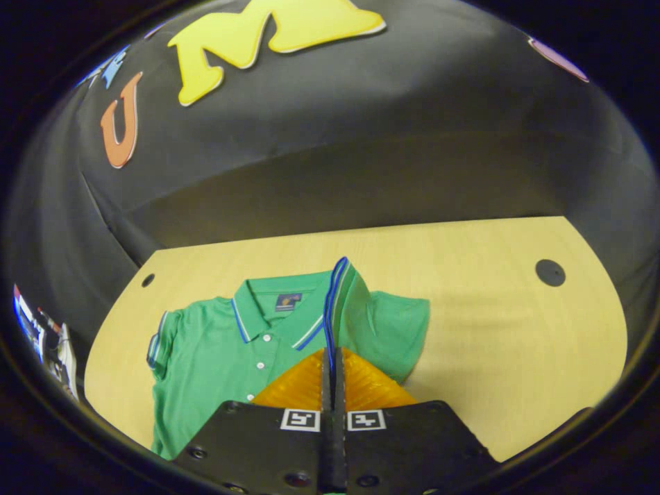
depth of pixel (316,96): 20.9 centimetres
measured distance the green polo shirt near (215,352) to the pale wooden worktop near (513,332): 36.3 centimetres
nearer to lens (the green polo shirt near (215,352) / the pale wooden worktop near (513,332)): the pale wooden worktop
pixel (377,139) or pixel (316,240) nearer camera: pixel (377,139)
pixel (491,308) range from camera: 20.0 centimetres
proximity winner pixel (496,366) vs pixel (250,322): pixel (496,366)
